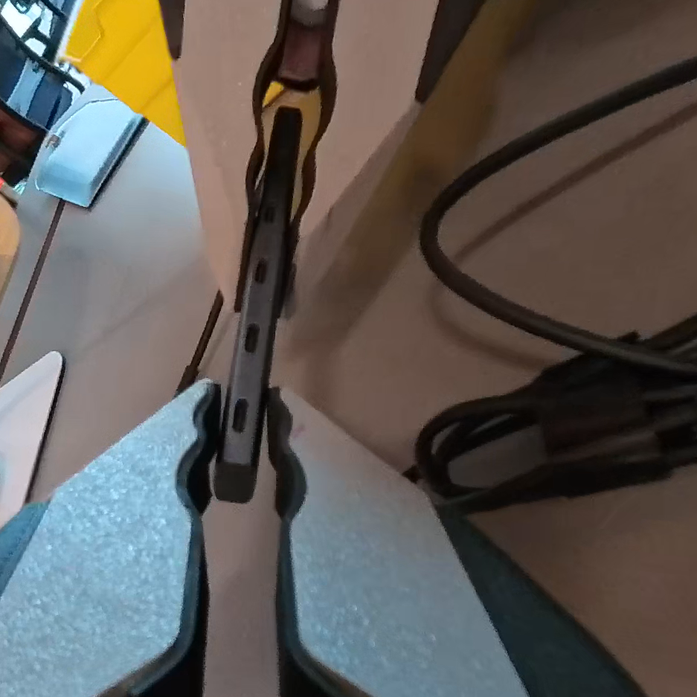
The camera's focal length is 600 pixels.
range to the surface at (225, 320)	0.297 m
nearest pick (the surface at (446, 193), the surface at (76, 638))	the surface at (76, 638)
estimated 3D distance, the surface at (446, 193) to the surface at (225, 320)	0.158 m
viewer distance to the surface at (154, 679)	0.060 m
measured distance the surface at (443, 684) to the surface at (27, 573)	0.055 m
